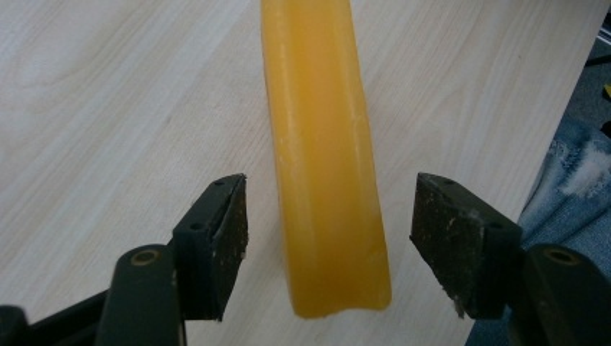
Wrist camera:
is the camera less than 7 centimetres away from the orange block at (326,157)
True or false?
false
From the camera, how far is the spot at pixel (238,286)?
15 centimetres
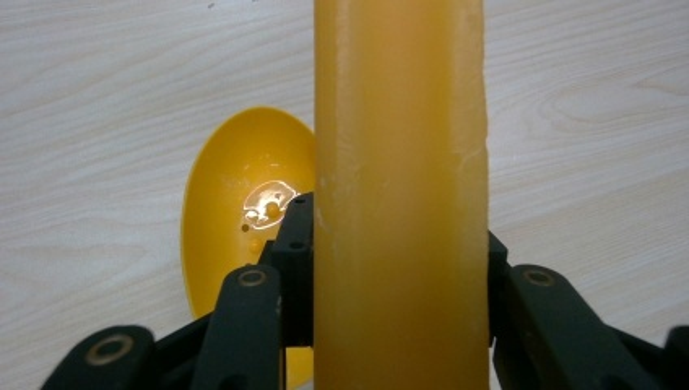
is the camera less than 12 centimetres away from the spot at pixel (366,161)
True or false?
true
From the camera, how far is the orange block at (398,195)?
6 centimetres
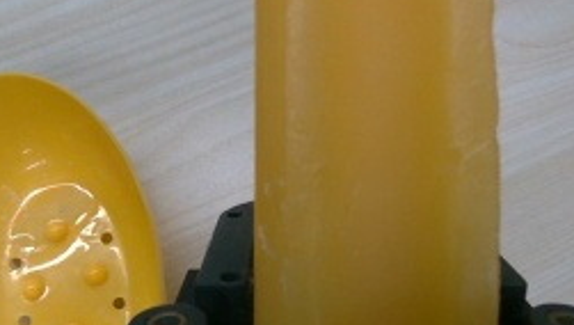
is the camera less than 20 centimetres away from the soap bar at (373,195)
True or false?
true
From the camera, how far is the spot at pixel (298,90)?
7 centimetres
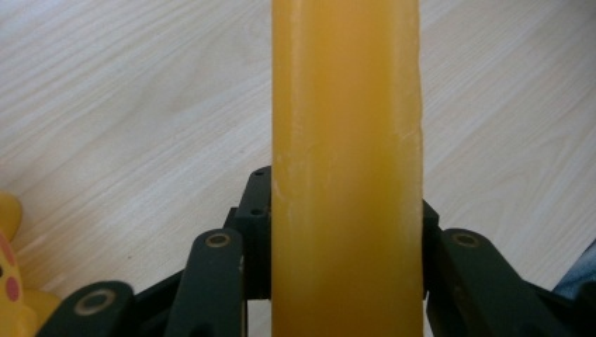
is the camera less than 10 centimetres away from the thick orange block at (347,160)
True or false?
true
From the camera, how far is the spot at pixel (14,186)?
17 centimetres
